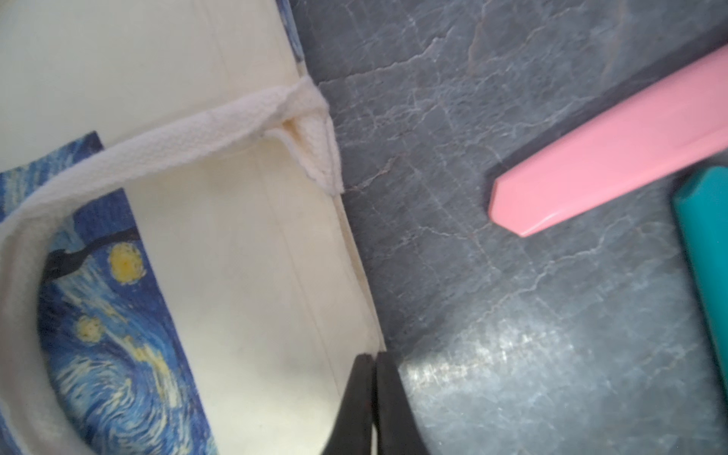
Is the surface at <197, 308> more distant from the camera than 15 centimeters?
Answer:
No.
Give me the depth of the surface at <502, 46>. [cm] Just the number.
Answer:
9.6
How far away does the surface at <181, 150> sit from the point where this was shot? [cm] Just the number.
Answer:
9.2
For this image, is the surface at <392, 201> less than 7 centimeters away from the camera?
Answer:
No.
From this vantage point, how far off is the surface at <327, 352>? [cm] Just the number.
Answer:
11.0
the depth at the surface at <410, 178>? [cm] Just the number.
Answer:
10.5
